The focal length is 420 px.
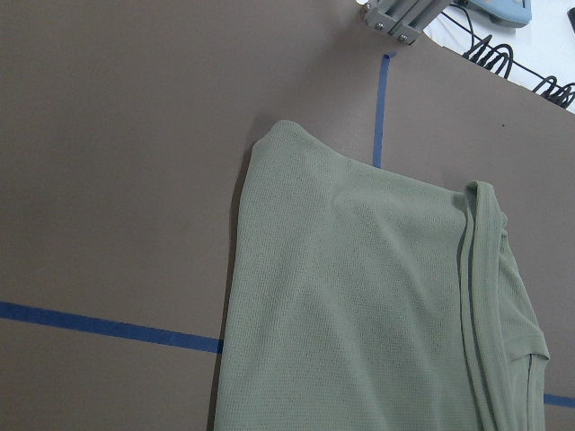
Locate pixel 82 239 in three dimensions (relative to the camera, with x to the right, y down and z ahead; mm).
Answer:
(-148, 15, 301)

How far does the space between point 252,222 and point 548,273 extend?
1.203 ft

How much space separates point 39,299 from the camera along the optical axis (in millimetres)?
280

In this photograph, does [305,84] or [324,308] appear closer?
[324,308]

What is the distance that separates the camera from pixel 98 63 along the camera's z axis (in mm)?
344

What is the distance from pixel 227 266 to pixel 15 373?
0.16 metres

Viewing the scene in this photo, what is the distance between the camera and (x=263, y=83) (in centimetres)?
40.6

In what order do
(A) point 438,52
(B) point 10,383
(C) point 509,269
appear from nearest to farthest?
(B) point 10,383 < (C) point 509,269 < (A) point 438,52

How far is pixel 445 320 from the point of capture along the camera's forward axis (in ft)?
1.34

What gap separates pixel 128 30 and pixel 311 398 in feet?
1.14

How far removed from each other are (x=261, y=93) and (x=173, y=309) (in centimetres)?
21.6

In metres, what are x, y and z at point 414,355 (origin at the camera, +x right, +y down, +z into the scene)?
(0.115, 0.125, 0.381)

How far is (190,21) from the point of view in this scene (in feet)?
1.29

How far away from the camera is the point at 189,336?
311mm

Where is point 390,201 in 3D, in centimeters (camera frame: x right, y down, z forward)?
(10.4, -1.7, 42.5)

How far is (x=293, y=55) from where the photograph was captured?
0.43 metres

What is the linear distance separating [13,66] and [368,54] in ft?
1.14

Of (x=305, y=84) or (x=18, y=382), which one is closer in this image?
(x=18, y=382)

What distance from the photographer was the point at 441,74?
0.52 m

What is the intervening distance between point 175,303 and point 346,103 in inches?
10.51

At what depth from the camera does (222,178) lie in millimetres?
359

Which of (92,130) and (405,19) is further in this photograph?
(405,19)

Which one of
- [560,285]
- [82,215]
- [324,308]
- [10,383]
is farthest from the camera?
[560,285]
